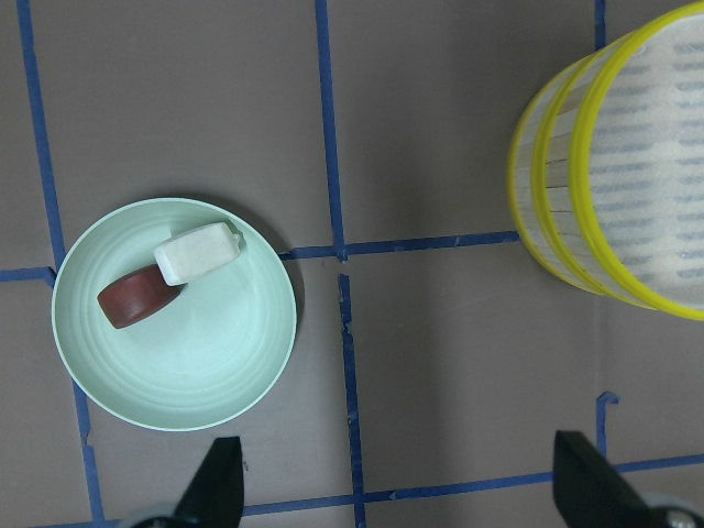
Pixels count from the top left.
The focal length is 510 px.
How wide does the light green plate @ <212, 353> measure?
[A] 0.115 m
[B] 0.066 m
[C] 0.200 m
[C] 0.200 m
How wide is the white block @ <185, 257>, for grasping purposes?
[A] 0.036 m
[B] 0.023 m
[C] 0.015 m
[A] 0.036 m
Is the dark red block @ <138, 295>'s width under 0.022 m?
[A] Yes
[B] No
[B] No
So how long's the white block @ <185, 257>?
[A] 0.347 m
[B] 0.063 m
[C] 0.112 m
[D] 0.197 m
[B] 0.063 m
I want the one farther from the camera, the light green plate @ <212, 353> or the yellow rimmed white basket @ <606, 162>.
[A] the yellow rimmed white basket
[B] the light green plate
[B] the light green plate
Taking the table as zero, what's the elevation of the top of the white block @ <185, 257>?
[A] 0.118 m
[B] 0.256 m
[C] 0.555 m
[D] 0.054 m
[D] 0.054 m
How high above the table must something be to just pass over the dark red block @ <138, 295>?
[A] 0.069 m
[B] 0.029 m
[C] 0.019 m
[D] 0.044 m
[D] 0.044 m
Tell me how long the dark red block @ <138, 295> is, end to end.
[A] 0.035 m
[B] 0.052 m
[B] 0.052 m
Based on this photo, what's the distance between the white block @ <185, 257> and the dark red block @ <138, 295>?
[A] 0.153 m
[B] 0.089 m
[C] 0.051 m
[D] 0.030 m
[C] 0.051 m
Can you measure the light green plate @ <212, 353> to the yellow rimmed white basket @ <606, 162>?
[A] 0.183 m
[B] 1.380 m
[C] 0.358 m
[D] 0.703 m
[C] 0.358 m
